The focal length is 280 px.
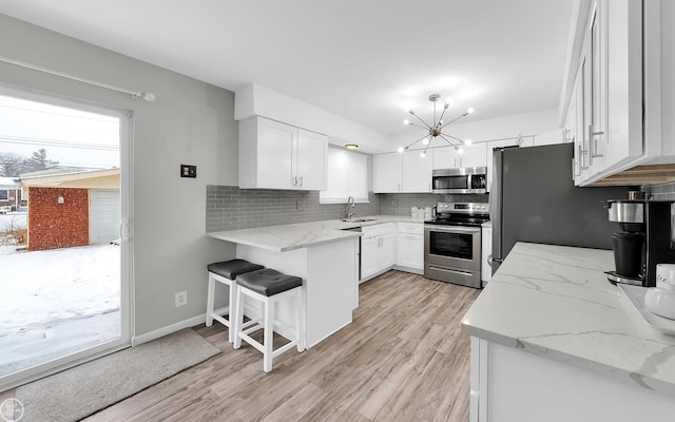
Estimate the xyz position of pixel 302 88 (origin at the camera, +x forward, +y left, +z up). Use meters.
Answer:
(2.96, 0.38, 1.32)

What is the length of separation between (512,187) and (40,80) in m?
3.47

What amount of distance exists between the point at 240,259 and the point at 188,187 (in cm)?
90

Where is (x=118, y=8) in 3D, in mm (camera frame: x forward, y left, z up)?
(1748, 1391, 1284)

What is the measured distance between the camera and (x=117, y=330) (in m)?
2.37

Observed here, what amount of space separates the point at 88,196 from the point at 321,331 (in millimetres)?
2249

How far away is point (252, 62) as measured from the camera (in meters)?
2.44

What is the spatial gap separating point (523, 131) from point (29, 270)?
5372mm

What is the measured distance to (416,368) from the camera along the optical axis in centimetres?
208

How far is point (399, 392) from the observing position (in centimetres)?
182

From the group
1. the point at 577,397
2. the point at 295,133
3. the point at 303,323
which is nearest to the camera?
the point at 577,397

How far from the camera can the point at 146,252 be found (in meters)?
2.43

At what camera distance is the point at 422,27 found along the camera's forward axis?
194cm

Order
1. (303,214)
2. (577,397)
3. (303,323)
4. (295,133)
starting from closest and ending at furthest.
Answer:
(577,397) < (303,323) < (295,133) < (303,214)

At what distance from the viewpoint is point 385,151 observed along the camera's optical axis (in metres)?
5.07

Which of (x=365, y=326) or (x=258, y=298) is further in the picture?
(x=365, y=326)

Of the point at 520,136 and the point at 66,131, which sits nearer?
the point at 66,131

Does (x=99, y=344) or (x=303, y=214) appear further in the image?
(x=303, y=214)

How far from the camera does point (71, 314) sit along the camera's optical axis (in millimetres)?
2215

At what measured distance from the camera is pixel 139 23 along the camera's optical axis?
189 centimetres

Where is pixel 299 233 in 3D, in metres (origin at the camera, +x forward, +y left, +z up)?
(2.79, 0.39, -0.23)

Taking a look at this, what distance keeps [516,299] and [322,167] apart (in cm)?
302

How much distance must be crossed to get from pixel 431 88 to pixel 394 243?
2.57 meters
